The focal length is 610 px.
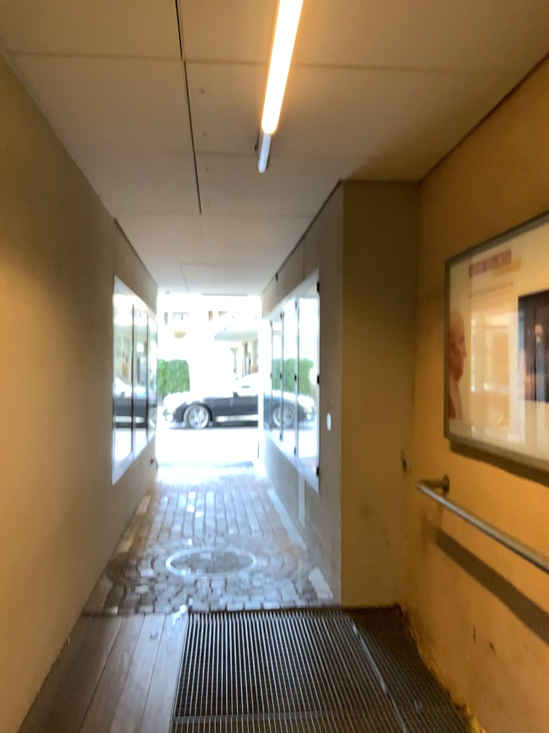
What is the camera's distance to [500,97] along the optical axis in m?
2.55

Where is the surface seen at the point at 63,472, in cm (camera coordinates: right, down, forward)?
(-108, 55, 311)

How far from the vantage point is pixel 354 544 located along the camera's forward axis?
148 inches

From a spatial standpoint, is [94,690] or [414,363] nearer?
[94,690]

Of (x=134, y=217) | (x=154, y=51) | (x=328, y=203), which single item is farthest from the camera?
(x=134, y=217)

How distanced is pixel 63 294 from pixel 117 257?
1.88 m

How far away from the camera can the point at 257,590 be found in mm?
3971

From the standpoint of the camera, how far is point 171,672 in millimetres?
2906

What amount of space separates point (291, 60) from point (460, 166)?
1.24 metres

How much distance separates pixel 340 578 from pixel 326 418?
3.43 feet

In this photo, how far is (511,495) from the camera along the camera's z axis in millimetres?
2371

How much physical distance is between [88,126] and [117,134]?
5.7 inches

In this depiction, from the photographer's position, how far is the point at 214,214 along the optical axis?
173 inches

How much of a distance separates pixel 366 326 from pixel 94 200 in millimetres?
1896

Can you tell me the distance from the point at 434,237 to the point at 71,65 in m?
2.10

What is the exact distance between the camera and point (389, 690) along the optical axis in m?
2.78

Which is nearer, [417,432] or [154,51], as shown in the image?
[154,51]

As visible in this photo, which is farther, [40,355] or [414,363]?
[414,363]

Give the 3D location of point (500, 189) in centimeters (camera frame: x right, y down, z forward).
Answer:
(96, -75, 261)

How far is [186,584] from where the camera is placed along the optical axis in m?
4.07

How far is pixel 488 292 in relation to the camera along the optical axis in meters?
2.59

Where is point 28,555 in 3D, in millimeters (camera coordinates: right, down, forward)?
(-1015, 784, 2520)

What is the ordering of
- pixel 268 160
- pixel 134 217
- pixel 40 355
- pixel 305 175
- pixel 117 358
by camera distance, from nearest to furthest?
pixel 40 355, pixel 268 160, pixel 305 175, pixel 134 217, pixel 117 358
